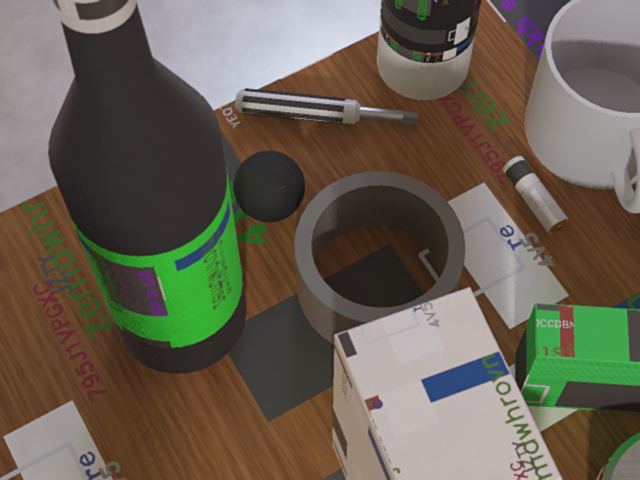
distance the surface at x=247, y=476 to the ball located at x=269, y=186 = 16 cm
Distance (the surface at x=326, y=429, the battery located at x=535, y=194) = 19 cm
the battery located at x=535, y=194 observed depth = 70 cm
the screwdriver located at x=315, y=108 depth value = 72 cm
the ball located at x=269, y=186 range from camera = 67 cm
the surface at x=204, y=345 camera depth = 63 cm
